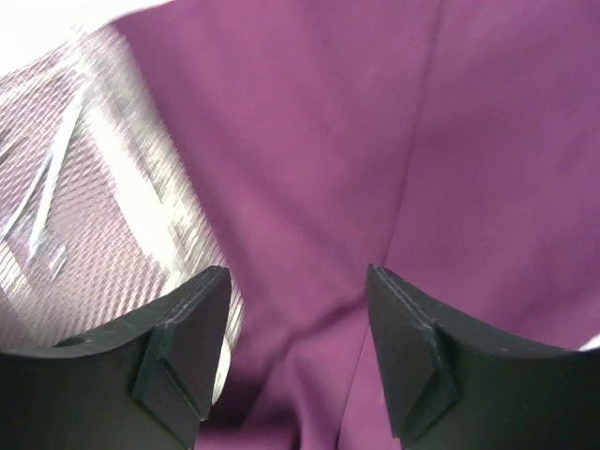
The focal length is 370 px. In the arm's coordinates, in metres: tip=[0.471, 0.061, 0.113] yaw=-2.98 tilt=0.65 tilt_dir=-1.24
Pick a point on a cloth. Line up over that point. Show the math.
Cloth: pixel (375, 159)
Going straight down, the gripper lands at: (313, 216)
Error right in the image ≈ 0.040 m
Error up in the image ≈ 0.038 m
Image right, in the arm's axes = (cos(yaw), sin(yaw)) = (cos(-2.98), sin(-2.98)) = (-0.987, -0.161)
Image up, in the arm's axes = (-sin(yaw), cos(yaw)) = (0.161, -0.987)
Move = error right × image right + error up × image up = 0.040 × (-0.987, -0.161) + 0.038 × (0.161, -0.987) = (-0.033, -0.044) m
Goal = tip + move = (0.471, 0.061) + (-0.033, -0.044) = (0.438, 0.017) m
Distance to move = √((-0.033)² + (-0.044)²) = 0.055 m
Already lined up (within 0.02 m)? 0.055 ≥ 0.02, so no
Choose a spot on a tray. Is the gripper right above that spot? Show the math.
Tray: pixel (84, 215)
Going straight down, the gripper lands at: (313, 216)
Error right in the image ≈ -0.168 m
Error up in the image ≈ -0.003 m
Image right, in the arm's axes = (cos(yaw), sin(yaw)) = (cos(-2.98), sin(-2.98)) = (-0.987, -0.161)
Image up, in the arm's axes = (-sin(yaw), cos(yaw)) = (0.161, -0.987)
Move = error right × image right + error up × image up = -0.168 × (-0.987, -0.161) + (-0.003) × (0.161, -0.987) = (0.165, 0.030) m
Goal = tip + move = (0.471, 0.061) + (0.165, 0.030) = (0.636, 0.091) m
Distance to move = √(0.165² + 0.030²) = 0.168 m
Lined up (within 0.02 m)? 0.168 ≥ 0.02, so no
